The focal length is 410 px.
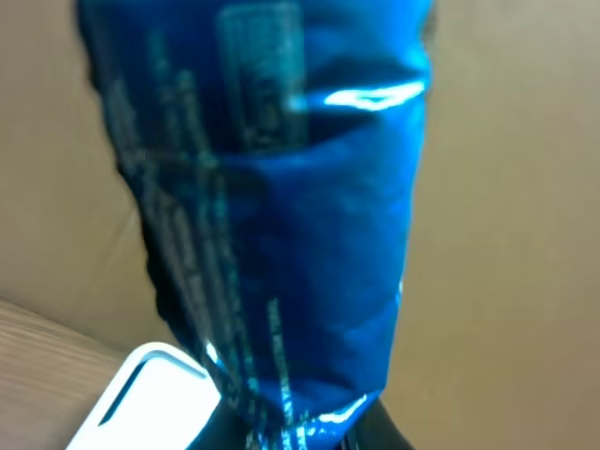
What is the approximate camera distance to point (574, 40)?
0.263 m

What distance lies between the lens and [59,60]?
0.280 meters

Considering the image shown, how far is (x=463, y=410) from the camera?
42.8 cm

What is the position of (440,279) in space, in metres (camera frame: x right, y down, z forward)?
(0.123, 0.047, 0.353)

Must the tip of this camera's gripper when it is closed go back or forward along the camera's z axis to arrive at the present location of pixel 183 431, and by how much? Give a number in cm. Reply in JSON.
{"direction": "forward", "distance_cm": 19.0}

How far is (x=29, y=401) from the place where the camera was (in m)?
0.314

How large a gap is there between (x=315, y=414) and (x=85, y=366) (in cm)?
36.8

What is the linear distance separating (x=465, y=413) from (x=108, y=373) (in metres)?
0.362

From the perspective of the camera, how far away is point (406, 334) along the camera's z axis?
0.383 meters

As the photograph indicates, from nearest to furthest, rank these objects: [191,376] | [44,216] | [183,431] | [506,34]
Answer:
[506,34] < [183,431] < [191,376] < [44,216]

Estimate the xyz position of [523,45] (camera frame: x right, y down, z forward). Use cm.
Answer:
(14.8, -11.9, 26.5)

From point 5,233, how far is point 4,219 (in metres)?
0.014

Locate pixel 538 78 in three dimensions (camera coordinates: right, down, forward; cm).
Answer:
(16.3, -10.0, 27.4)

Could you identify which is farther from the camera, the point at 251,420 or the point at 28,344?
the point at 28,344

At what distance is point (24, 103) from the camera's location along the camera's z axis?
295 millimetres

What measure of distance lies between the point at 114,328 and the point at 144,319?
0.108 feet

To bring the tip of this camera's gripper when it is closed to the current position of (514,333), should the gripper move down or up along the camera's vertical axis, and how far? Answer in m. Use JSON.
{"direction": "down", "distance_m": 0.066}

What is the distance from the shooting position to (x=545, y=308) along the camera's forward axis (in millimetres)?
361

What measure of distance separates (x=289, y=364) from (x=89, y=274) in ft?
1.167

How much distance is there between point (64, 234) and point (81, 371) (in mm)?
122

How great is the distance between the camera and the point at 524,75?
274 mm

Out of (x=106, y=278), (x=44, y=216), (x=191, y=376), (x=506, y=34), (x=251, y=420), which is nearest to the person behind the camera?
(x=251, y=420)

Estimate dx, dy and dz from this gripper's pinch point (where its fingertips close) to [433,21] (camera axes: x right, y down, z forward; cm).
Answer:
(8.7, -16.6, 16.7)

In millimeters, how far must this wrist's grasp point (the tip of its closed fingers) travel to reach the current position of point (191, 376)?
242

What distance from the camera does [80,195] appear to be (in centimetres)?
32.9

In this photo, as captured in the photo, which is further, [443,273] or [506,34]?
[443,273]

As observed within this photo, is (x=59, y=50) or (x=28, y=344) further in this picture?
(x=28, y=344)
